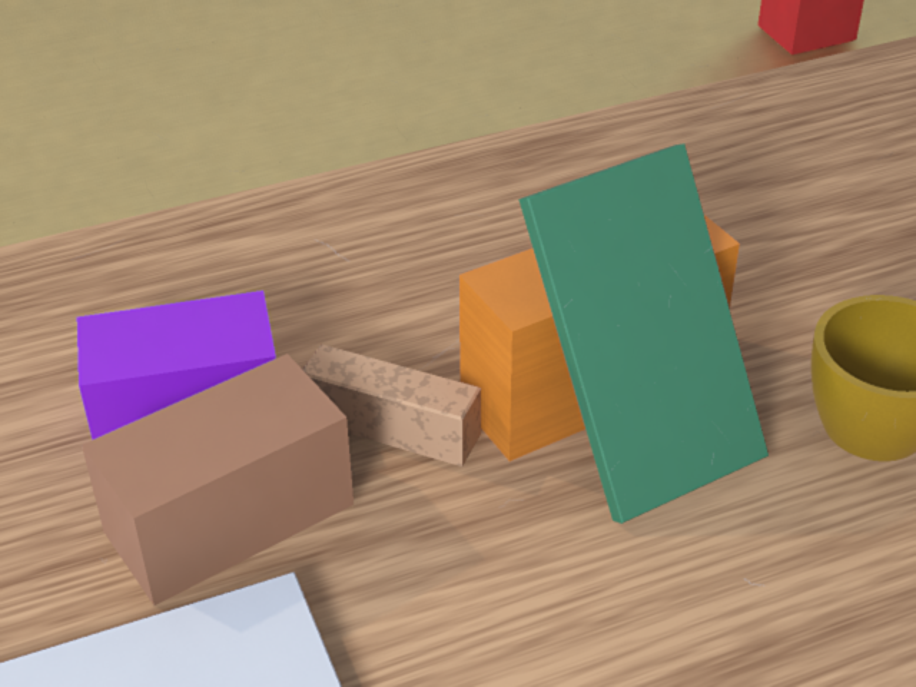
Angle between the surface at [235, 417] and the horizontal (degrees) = 0
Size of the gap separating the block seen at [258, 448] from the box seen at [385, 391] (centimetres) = 0.9
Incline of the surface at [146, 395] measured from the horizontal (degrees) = 90
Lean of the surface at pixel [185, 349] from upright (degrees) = 90
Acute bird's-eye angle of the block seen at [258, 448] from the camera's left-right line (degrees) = 35
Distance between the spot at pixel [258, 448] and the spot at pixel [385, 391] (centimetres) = 5.8
